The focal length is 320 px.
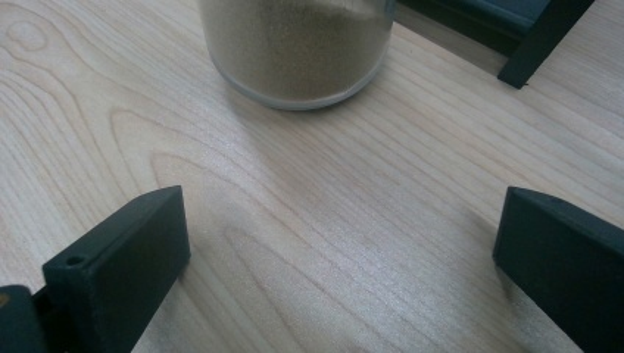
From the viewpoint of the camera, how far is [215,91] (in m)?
0.164

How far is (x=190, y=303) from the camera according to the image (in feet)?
0.335

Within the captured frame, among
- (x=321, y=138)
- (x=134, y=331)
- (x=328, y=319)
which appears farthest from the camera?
(x=321, y=138)

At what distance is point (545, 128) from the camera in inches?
6.07

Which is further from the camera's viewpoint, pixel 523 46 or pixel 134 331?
pixel 523 46

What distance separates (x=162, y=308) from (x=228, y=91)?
0.107 m

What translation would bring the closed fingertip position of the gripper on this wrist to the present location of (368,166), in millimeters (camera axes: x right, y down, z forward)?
(17, -11, 34)

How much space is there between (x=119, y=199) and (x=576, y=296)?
0.160 m

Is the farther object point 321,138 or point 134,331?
point 321,138

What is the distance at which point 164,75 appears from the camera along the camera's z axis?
0.553 feet

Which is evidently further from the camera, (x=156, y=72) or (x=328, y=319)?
(x=156, y=72)

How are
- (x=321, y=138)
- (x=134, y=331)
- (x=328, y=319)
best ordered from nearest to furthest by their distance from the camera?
(x=134, y=331) → (x=328, y=319) → (x=321, y=138)

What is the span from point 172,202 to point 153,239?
0.042ft

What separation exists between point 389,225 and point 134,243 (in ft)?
0.317

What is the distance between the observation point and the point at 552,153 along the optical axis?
0.487 feet

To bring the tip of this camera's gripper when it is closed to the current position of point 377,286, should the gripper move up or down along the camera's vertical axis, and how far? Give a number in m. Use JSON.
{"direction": "down", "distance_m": 0.036}

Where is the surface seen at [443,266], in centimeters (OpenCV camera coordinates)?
(5.3, 3.6, 12.7)

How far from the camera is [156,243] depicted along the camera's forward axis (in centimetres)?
7.8

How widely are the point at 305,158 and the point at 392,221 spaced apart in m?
0.048

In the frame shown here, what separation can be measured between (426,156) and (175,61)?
0.459ft

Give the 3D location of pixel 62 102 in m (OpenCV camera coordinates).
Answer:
(-0.126, -0.038, 0.161)

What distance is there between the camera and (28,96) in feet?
0.532

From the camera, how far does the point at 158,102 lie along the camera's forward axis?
6.35 inches

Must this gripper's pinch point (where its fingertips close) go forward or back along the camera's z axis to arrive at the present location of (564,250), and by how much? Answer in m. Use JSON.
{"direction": "back", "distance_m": 0.039}

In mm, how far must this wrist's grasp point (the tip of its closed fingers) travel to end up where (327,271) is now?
35

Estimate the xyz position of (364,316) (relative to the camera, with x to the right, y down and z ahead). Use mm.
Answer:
(20, 53, 120)

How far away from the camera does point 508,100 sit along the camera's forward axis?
6.35 inches
